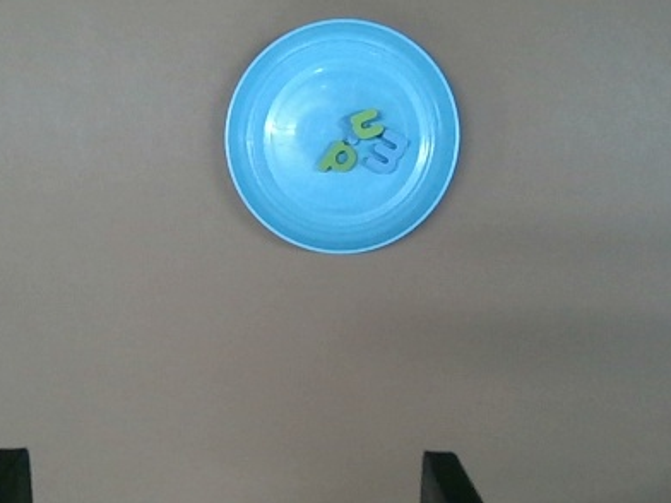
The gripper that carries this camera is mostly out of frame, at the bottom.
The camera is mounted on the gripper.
Is the blue plate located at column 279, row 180 right of the gripper or left of it?
right
What forward distance along the approach axis separates the fingertips from the blue plate?
approx. 0.438 meters
In this camera frame, is the blue plate above or below where the gripper is pointing, i.e. should it move up or down?
up
